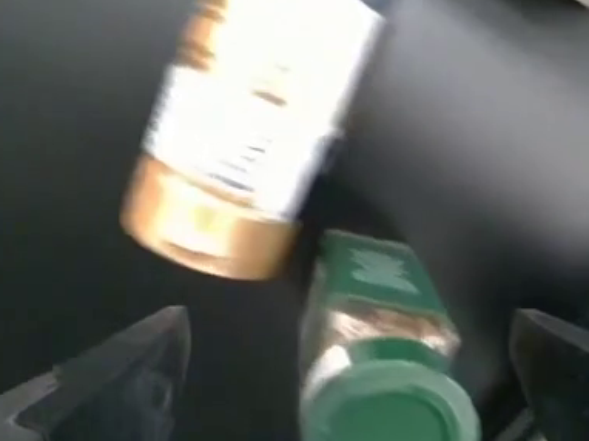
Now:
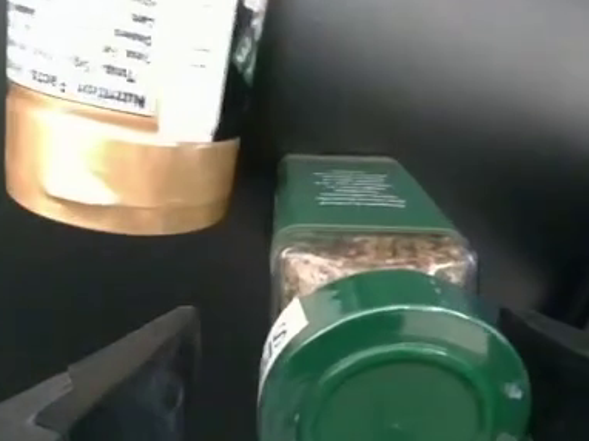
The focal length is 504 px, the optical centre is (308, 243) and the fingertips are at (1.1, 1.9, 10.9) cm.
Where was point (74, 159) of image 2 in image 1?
[189, 218]
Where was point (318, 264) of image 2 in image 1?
[349, 322]
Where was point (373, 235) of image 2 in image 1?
[392, 310]
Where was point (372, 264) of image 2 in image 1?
[384, 329]
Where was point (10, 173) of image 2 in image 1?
[127, 211]
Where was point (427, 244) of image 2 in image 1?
[429, 322]
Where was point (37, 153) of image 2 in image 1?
[159, 206]
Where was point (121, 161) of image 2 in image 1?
[221, 226]
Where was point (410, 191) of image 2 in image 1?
[420, 280]
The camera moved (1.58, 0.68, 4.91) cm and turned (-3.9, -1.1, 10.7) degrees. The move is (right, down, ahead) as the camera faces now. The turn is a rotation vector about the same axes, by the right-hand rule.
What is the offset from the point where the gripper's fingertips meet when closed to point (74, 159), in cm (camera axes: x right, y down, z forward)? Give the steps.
Same point in image 1: (189, 218)
Lens distortion: small
With the camera's turn undone = (189, 218) rotated by (3.9, 1.1, -10.7) degrees = (193, 206)
Disparity in x = 193 − 74 = 119 px
Pixels from centre = 193 − 308 = -115 px
Depth = (focal length × move right − pixels from centre × move ahead) ÷ disparity = (504 × 1.58 − (-115) × 4.91) ÷ 119 = (796.32 − (-564.65)) ÷ 119 = 1360.97 ÷ 119 = 11.4 cm
Right of the camera = (x − centre x) × depth ÷ focal length = (74 − 308) × 11.4 ÷ 504 = -5.3 cm
Down from the camera = (y − centre y) × depth ÷ focal length = (159 − 243) × 11.4 ÷ 504 = -1.9 cm
Offset = (right, down, depth) − fingertips = (-5.3, -1.9, 11.4) − (1.1, 1.9, 10.9) = (-6.4, -3.8, 0.5) cm
Between the fingers? no
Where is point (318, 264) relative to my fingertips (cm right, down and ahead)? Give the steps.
Same point in image 1: (349, 322)
Lens distortion: small
With the camera's turn undone = (349, 322) rotated by (3.9, 1.1, -10.7) degrees = (369, 278)
Disparity in x = 369 − 318 = 51 px
Pixels from centre = 369 − 308 = 61 px
Depth = (focal length × move right − pixels from centre × move ahead) ÷ disparity = (504 × 1.58 − 61 × 4.91) ÷ 51 = (796.32 − 299.51) ÷ 51 = 496.81 ÷ 51 = 9.7 cm
Right of the camera = (x − centre x) × depth ÷ focal length = (318 − 308) × 9.7 ÷ 504 = 0.2 cm
Down from the camera = (y − centre y) × depth ÷ focal length = (264 − 243) × 9.7 ÷ 504 = 0.4 cm
Offset = (right, down, depth) − fingertips = (0.2, 0.4, 9.7) − (1.1, 1.9, 10.9) = (-0.9, -1.5, -1.2) cm
Between the fingers? maybe
